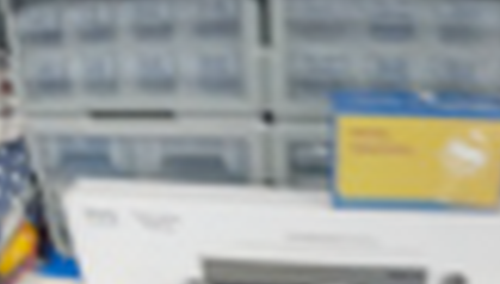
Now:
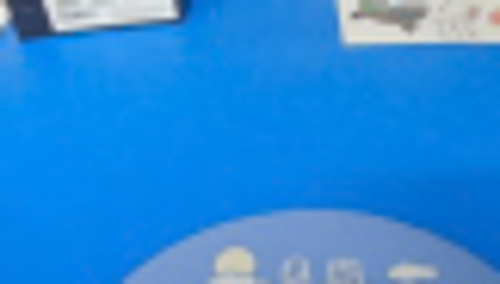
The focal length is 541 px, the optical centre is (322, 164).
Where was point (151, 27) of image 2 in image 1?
out of view
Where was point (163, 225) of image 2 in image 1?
out of view
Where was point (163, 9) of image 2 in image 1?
out of view
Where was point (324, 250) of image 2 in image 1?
out of view
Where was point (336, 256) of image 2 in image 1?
out of view
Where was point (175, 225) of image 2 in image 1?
out of view
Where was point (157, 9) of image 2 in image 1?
out of view
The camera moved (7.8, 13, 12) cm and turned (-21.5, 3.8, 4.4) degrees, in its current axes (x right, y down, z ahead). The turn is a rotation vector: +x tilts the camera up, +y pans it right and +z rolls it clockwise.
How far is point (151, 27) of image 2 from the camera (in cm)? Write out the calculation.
Match in image 1: out of view, so can't triangulate
Depth ~ 37.5 cm
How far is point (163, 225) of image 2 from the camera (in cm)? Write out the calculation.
Match in image 1: out of view, so can't triangulate
Depth ~ 25.6 cm
